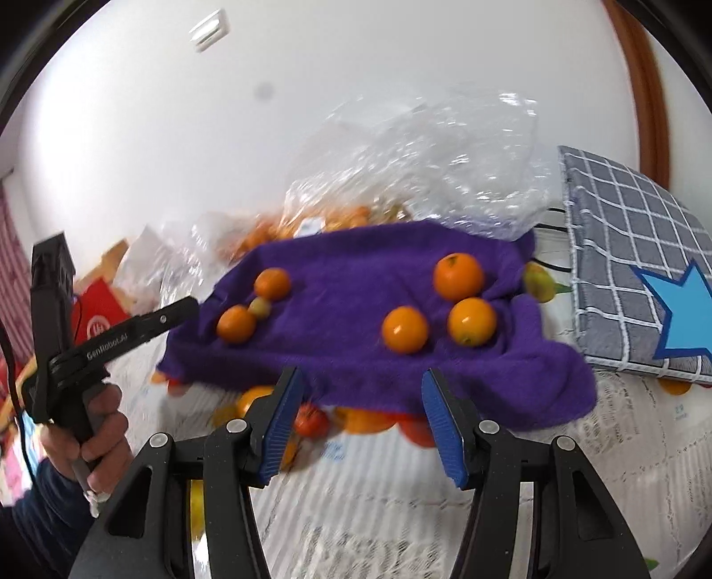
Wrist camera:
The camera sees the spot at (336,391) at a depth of 17.2 cm.
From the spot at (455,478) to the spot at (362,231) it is 29.6 cm.
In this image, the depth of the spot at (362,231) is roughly 32.6 cm.
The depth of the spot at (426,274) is 26.9 cm.
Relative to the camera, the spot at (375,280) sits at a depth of 28.4 cm.
